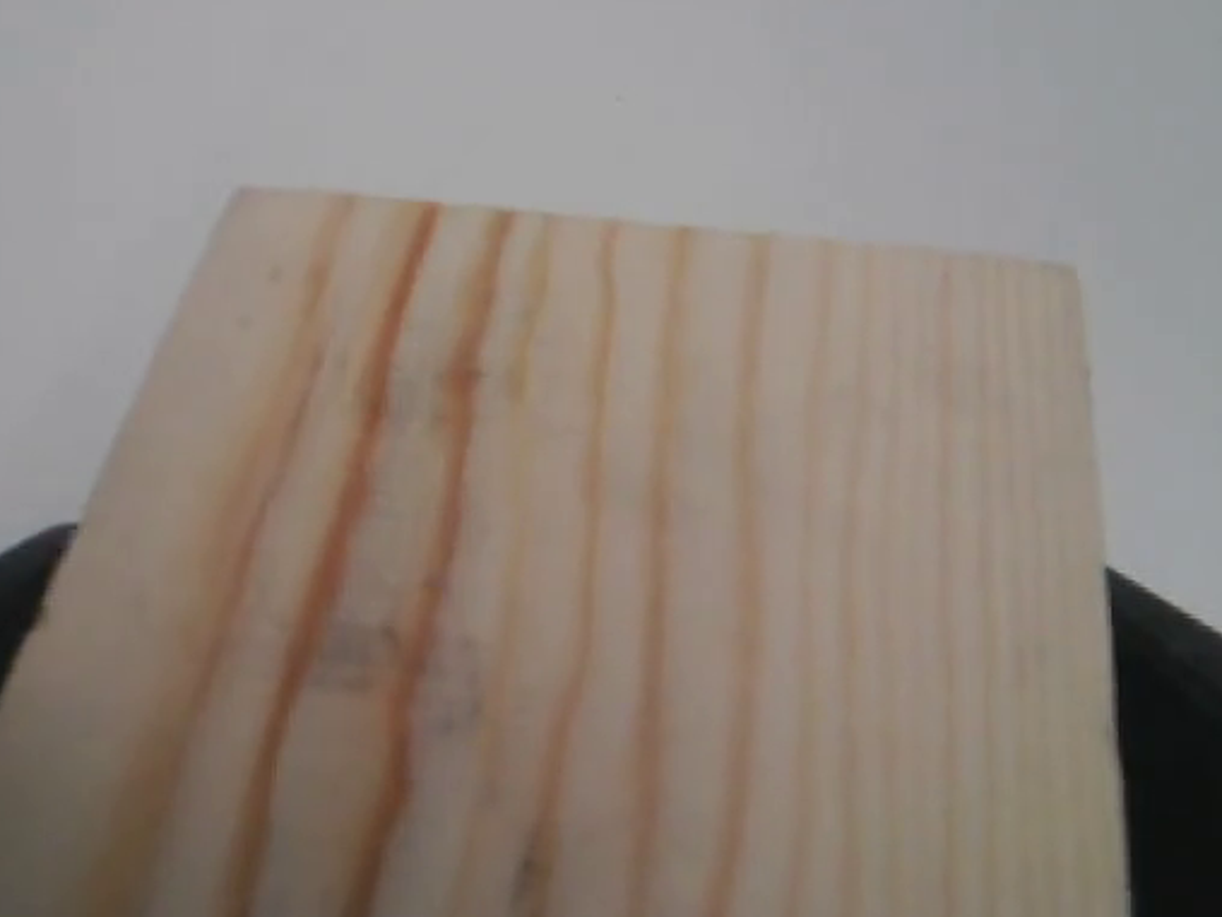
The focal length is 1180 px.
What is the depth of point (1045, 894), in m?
0.08
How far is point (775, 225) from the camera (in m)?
0.21
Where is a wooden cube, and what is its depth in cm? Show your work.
Pixel: (564, 612)
Endpoints: (54, 581), (1102, 581)
Size in the image = 1102 - 54 = 1048 px
Physical size ≈ 7.9 cm
Depth = focal length · physical size / size in the image = 1180 · 7.9 / 1048 = 8.9 cm
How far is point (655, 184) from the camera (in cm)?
21.9
